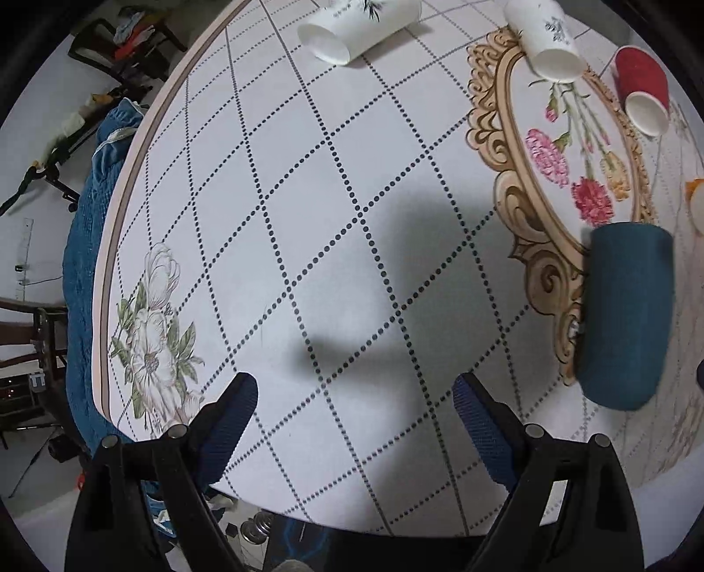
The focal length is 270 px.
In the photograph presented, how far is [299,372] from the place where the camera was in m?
0.165

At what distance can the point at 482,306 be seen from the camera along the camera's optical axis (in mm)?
151

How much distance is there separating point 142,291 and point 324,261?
0.172 meters

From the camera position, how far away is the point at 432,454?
15.3 cm

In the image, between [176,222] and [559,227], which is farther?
[176,222]

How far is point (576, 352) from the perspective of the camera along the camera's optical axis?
0.140m

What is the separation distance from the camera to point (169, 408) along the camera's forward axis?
18.1 cm

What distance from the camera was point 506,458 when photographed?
0.201ft

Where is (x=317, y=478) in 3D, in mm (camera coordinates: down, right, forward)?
(129, -27, 163)

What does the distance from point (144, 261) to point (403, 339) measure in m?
0.225

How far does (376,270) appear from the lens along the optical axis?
0.160m

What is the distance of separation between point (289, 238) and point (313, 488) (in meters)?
0.179

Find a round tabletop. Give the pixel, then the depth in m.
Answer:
(307, 221), 0.165 m

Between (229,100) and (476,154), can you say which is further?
(229,100)

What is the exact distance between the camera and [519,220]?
0.148 m

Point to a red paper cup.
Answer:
(640,87)

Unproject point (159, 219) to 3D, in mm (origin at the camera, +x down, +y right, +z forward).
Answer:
(-69, -169, 184)

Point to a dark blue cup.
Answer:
(626, 314)

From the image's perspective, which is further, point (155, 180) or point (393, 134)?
point (155, 180)

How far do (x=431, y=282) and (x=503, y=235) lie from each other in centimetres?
5.8
